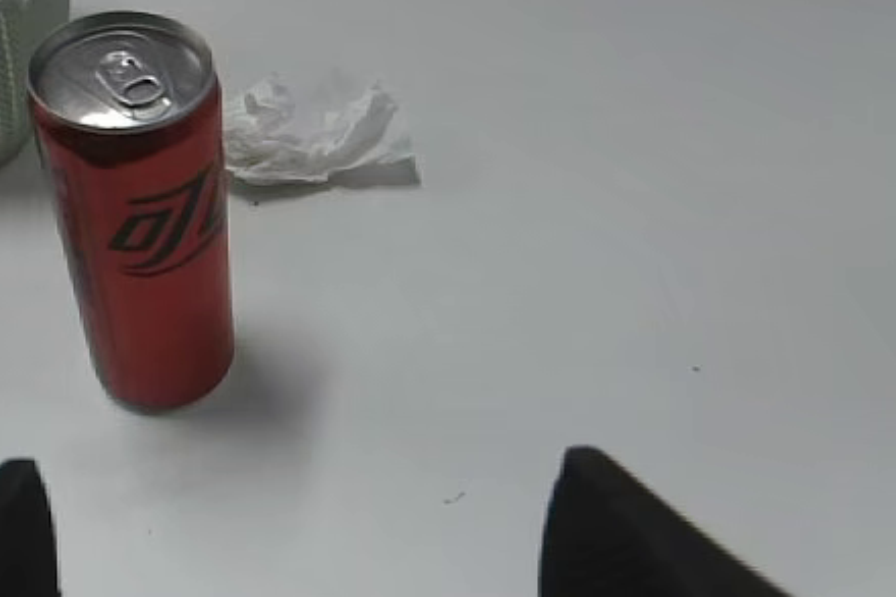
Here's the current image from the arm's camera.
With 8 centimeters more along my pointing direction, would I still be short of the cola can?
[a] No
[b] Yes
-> b
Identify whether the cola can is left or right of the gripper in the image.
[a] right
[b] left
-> b
